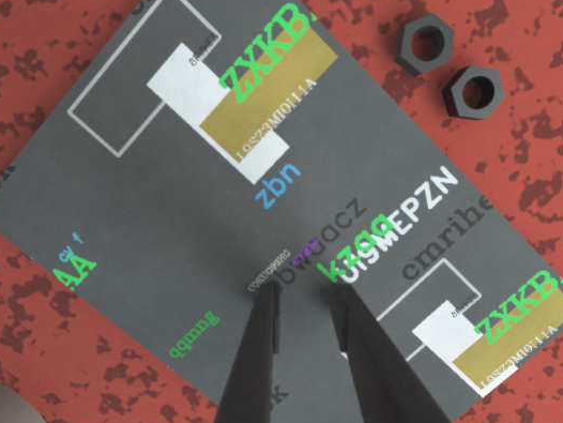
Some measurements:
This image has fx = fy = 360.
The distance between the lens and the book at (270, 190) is fifteen centimetres.
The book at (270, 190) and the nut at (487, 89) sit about ten centimetres from each other.
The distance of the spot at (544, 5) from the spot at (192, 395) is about twenty-four centimetres.
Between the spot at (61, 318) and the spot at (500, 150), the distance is twenty-two centimetres.
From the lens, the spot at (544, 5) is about fourteen centimetres away.
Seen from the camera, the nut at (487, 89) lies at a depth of fourteen centimetres.
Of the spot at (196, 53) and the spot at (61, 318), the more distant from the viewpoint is the spot at (61, 318).
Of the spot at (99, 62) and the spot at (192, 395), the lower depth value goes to the spot at (99, 62).
